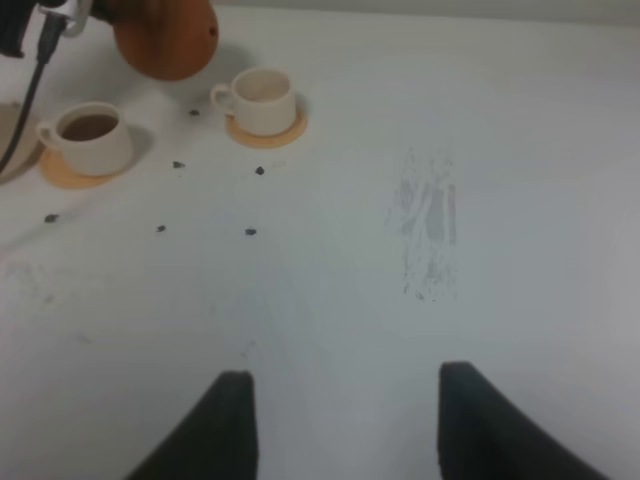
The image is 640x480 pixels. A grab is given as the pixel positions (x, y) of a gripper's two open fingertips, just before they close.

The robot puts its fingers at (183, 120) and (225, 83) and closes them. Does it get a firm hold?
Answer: No

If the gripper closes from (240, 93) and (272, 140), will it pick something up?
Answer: Yes

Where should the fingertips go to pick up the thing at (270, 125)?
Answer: [[204, 110], [302, 104]]

